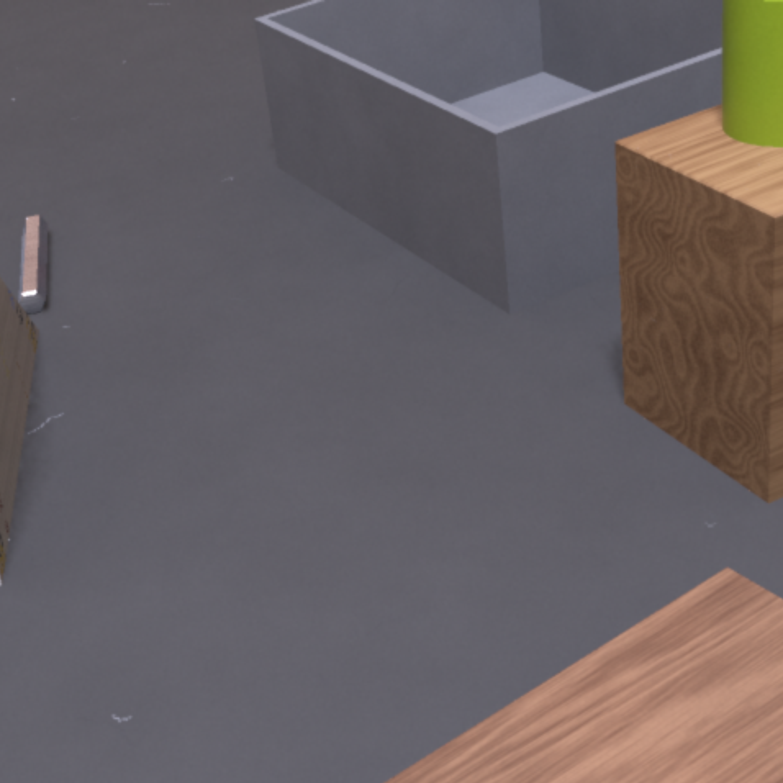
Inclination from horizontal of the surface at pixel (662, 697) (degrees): 0 degrees
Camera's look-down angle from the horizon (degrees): 32 degrees
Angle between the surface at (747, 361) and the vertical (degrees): 0 degrees
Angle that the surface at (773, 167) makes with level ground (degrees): 0 degrees
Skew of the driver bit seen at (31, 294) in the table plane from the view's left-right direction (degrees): 80 degrees
